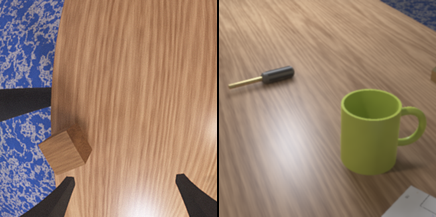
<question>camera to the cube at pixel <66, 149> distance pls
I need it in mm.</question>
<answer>roughly 160 mm</answer>
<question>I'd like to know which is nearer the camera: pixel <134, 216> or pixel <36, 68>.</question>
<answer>pixel <134, 216></answer>
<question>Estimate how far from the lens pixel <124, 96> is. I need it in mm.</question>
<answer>roughly 189 mm</answer>
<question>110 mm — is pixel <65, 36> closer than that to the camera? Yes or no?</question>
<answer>no</answer>
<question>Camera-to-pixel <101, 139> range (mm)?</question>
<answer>roughly 199 mm</answer>
